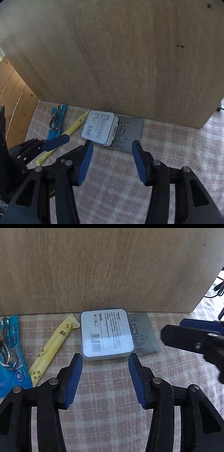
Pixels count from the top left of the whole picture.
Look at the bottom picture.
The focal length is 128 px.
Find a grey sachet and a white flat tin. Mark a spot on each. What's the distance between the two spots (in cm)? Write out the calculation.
Grey sachet: at (142, 337), depth ≈ 18.6 cm
White flat tin: at (106, 335), depth ≈ 15.4 cm
Offset across the image ≈ 5.5 cm
Depth offset = 18.6 − 15.4 = 3.2 cm
Distance = √(offset across the image² + depth offset²) = √(5.5² + 3.2²) = 6.4 cm
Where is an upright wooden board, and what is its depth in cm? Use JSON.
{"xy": [87, 244], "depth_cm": 11.1}
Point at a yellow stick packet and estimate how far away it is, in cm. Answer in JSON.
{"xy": [54, 348], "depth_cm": 15.3}
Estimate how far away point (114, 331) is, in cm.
15.8
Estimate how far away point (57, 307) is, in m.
0.17
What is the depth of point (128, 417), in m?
0.14
